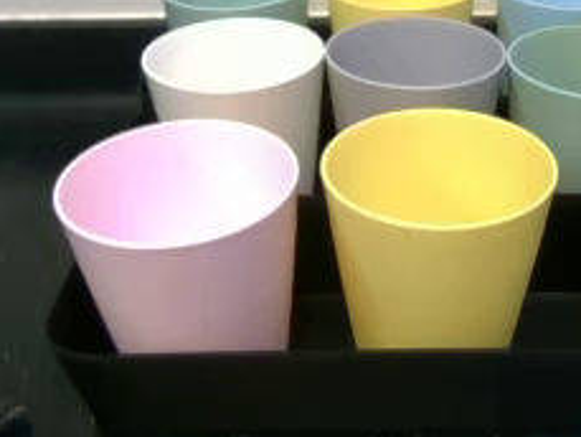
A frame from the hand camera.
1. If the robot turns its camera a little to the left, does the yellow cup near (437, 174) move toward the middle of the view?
no
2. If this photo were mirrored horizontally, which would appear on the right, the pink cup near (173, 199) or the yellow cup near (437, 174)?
the pink cup
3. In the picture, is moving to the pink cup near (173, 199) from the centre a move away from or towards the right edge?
away from
